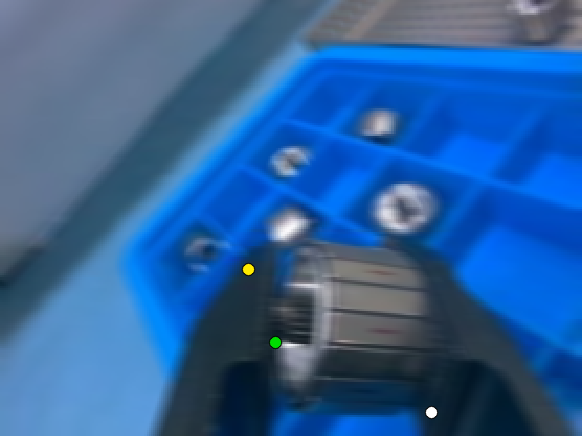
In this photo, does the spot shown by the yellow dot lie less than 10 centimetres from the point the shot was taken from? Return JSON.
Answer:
{"result": true}
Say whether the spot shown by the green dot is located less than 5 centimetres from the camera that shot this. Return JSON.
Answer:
{"result": false}
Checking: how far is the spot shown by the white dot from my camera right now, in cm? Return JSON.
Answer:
{"result_cm": 6.3}
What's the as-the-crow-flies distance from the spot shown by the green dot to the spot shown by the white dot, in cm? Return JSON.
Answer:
{"result_cm": 3.2}
